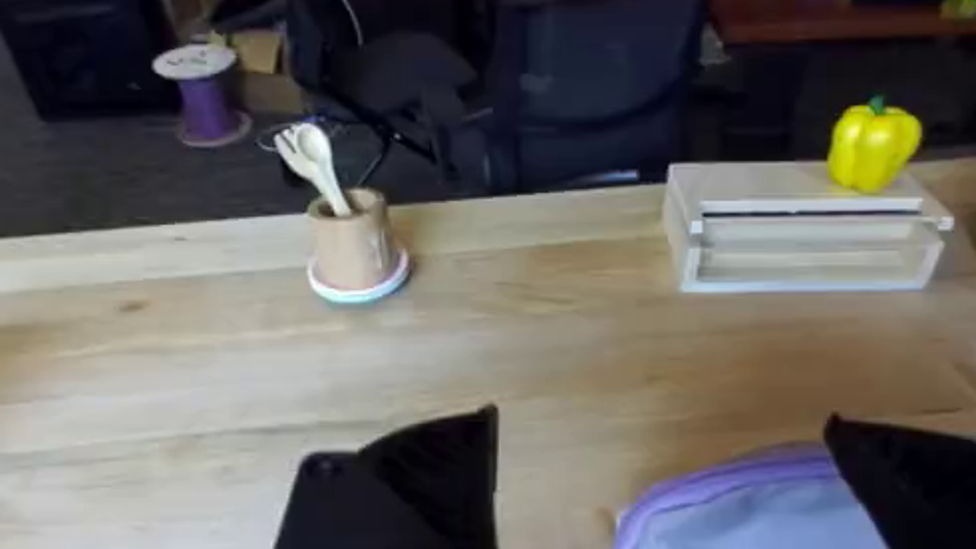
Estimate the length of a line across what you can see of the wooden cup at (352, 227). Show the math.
Physical size: about 7.3 cm
Endpoints: (348, 190), (359, 288)
Apparent size = sqrt((359 - 348)^2 + (288 - 190)^2) = 99 px
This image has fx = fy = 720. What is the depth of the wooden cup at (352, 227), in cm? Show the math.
Distance = focal length * physical size / apparent size = 720 * 7.3 / 99 = 53.1 cm
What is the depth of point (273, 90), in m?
2.402
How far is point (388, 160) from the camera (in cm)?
208.9
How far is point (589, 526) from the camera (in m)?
0.391
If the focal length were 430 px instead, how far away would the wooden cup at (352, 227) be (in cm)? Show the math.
Distance = focal length * physical size / apparent size = 430 * 7.3 / 99 = 31.7 cm
